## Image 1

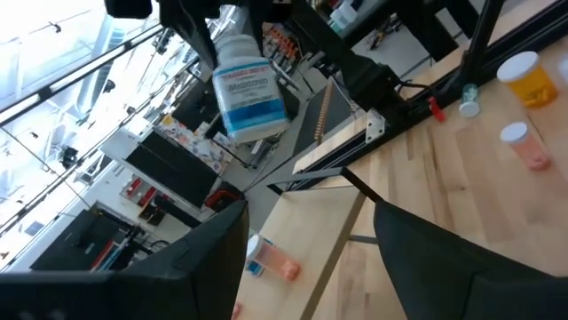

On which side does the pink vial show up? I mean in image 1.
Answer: Right.
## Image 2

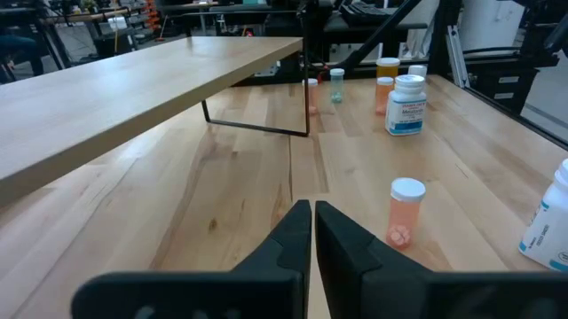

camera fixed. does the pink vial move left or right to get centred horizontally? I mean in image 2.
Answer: Left.
